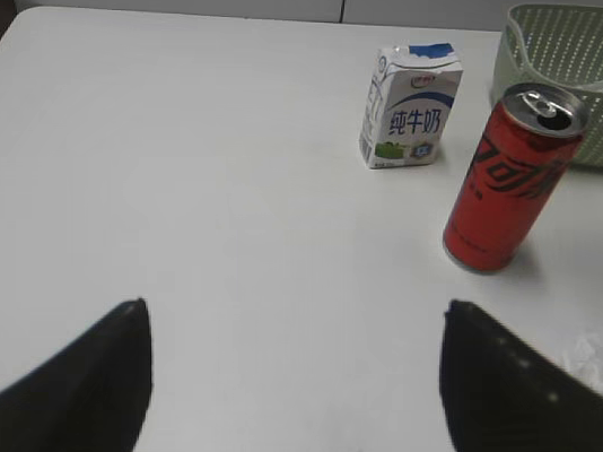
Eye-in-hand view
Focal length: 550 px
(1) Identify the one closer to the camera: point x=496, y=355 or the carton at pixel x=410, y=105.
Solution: Point x=496, y=355.
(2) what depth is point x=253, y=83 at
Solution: ~0.57 m.
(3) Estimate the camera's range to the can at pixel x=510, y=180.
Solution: ~0.36 m.
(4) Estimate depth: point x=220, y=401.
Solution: ~0.35 m.
